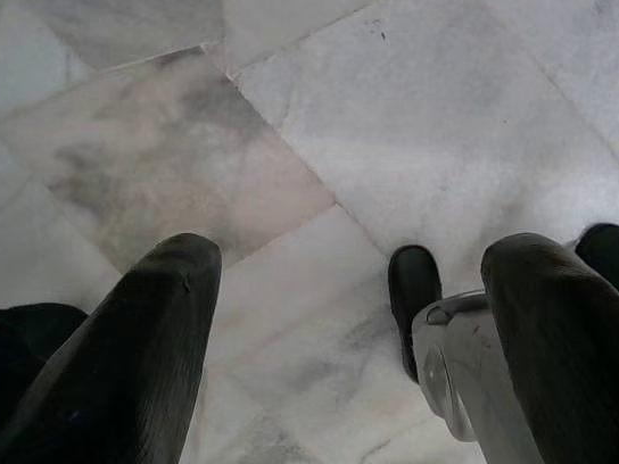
Query: i need the depth for the surface at (97, 273)
[cm]
Result: approximately 68.0 cm
Query: Next, the distance between the marble floor at (431, 126) and the surface at (602, 297). [cm]
Result: approximately 58.4 cm
Query: Looking at this photo, is the marble floor at (431, 126) or the surface at (602, 297) farther from where the picture was taken?
Result: the marble floor at (431, 126)
Query: Could you work out the distance between the surface at (82, 279) and the surface at (237, 270)? [cm]
Result: approximately 23.1 cm
Query: Is the surface at (237, 270) less than 100 cm out from the lens? Write 1 for yes and 0 for no.
Result: 1
